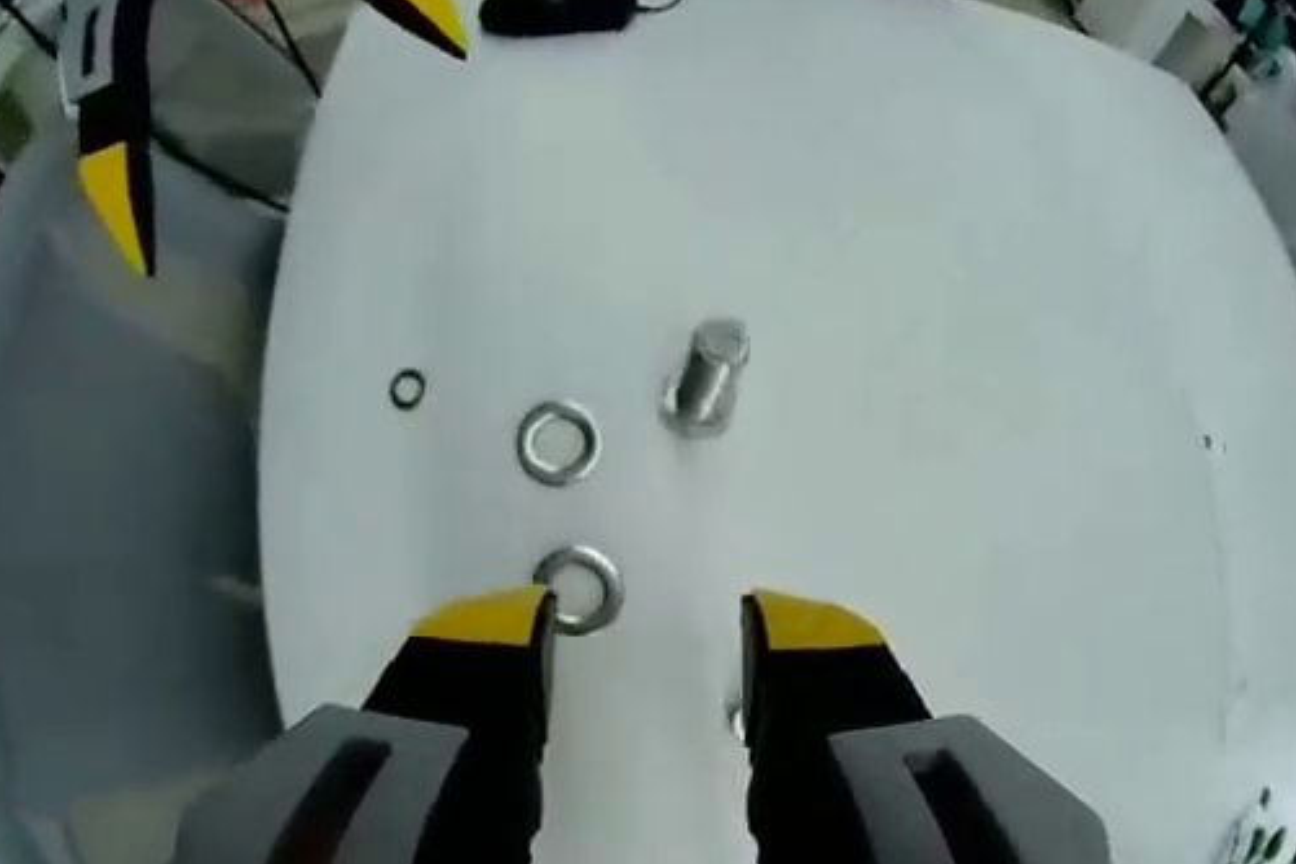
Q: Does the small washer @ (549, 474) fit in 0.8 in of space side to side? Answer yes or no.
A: No
